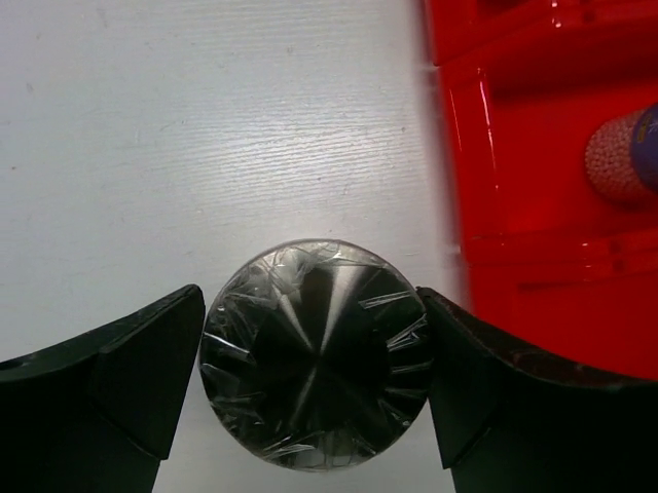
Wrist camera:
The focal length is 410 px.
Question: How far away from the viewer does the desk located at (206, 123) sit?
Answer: around 260 millimetres

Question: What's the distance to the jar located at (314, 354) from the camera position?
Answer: around 112 millimetres

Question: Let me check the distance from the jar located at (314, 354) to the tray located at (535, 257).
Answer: around 154 millimetres

